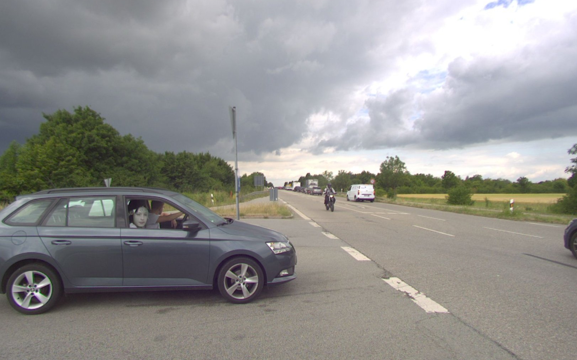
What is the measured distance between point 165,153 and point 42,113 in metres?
13.8

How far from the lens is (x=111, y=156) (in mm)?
35741

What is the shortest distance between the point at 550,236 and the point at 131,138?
36807 mm

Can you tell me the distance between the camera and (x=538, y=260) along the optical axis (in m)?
7.68

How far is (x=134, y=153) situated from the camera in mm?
36399

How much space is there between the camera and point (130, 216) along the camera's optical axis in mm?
4362

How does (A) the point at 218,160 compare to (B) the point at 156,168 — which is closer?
(B) the point at 156,168

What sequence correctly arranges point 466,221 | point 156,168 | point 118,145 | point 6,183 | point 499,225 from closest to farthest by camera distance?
1. point 499,225
2. point 466,221
3. point 6,183
4. point 118,145
5. point 156,168

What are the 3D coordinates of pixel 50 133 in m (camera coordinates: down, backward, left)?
(-4.33, -32.51, 22.57)

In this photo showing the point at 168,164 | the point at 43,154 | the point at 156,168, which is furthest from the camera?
the point at 168,164

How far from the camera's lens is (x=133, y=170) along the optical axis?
3545cm

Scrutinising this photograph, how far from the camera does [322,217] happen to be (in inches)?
695

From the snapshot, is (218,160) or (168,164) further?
(218,160)

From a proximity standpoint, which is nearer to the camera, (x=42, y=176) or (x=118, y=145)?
(x=42, y=176)

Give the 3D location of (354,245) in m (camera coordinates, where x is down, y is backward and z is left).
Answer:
(1.63, -9.18, -1.68)

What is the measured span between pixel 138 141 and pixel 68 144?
24.6 feet

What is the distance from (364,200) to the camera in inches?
1497

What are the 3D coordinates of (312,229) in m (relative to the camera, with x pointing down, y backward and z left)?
(1.69, -12.33, -0.80)

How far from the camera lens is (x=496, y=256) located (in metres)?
8.22

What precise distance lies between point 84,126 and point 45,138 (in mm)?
3686

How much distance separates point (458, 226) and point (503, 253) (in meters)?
6.73

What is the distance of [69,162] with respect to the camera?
102 ft

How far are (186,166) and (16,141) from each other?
59.8 feet
